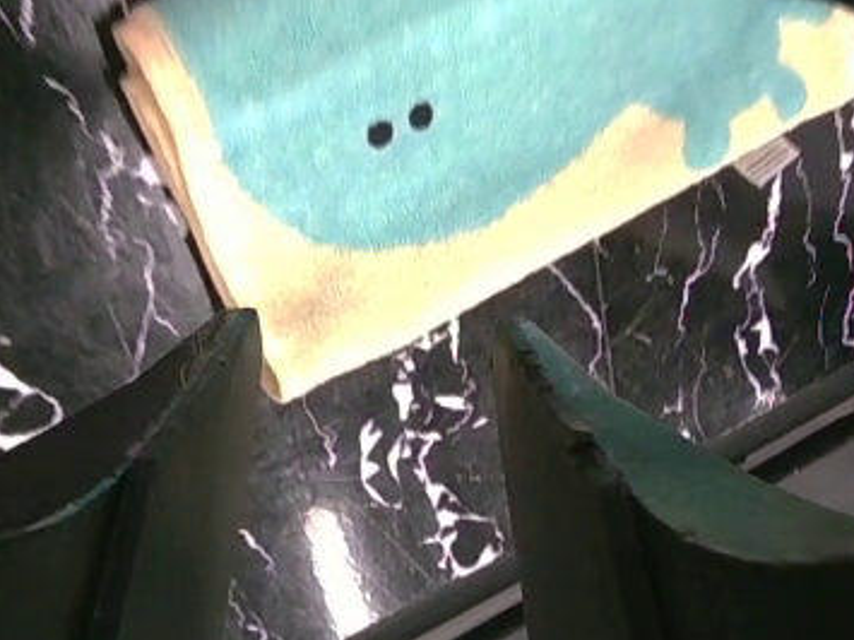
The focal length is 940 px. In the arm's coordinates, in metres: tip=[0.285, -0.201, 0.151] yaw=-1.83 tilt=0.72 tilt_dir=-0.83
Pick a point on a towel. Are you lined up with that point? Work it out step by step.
Towel: pixel (455, 78)
Spot straight below the gripper: (191, 175)
Error right in the picture ≈ 0.081 m
Error up in the picture ≈ 0.022 m
Picture right, in the arm's axes = (cos(yaw), sin(yaw)) = (cos(-1.83), sin(-1.83)) = (-0.256, -0.967)
Picture up, in the arm's axes = (-sin(yaw), cos(yaw)) = (0.967, -0.256)
Move = error right × picture right + error up × picture up = 0.081 × (-0.256, -0.967) + 0.022 × (0.967, -0.256) = (0.001, -0.084) m
New position = tip + move = (0.285, -0.201) + (0.001, -0.084) = (0.286, -0.285) m
Distance to move = √(0.001² + (-0.084)²) = 0.084 m
Lined up (within 0.02 m)? 0.084 ≥ 0.02, so no
